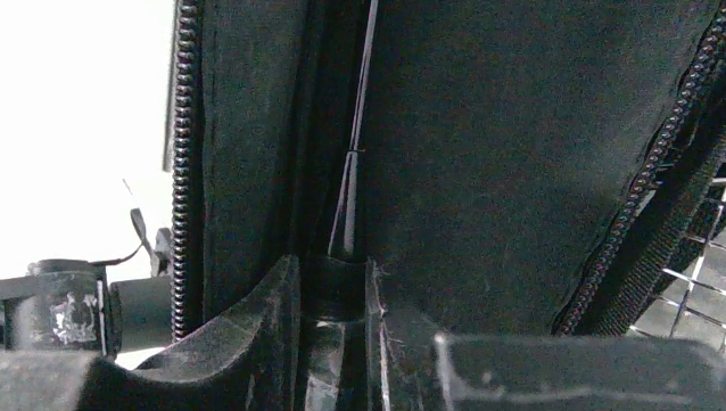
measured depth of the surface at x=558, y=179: 6.3 in.
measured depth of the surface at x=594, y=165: 6.4 in.
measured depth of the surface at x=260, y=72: 4.0 in.
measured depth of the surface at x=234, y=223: 4.5 in.
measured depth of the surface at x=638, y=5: 5.6 in.
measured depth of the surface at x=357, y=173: 5.0 in.
